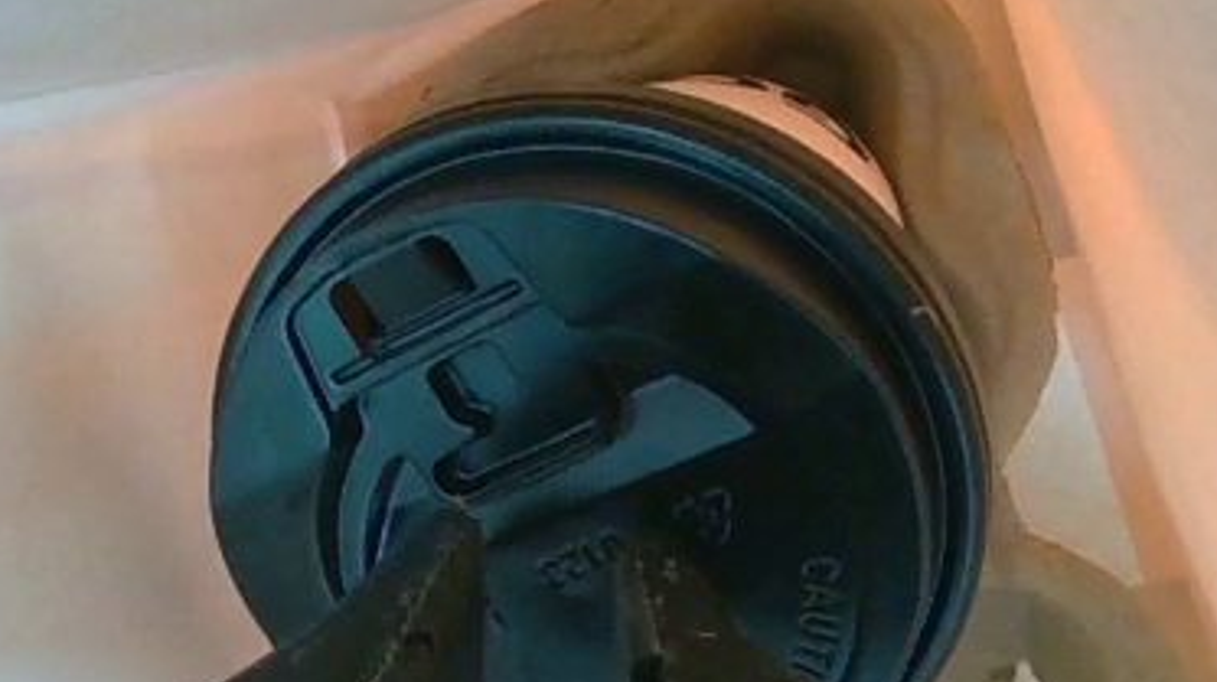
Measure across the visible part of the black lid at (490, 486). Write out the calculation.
Actual size ≈ 8.9 cm
Endpoints: (239, 584), (941, 311)
Size in the image = √((941 - 239)² + (584 - 311)²) = 753 px
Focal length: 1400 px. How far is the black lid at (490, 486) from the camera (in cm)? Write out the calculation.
Distance from the camera = focal length × actual size / size in the image = 1400 × 8.9 / 753 = 16.5 cm
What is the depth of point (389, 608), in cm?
11.5
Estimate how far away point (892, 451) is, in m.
0.152
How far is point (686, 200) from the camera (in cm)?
15.5
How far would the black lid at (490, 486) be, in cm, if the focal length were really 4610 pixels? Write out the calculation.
Distance from the camera = focal length × actual size / size in the image = 4610 × 8.9 / 753 = 54.5 cm
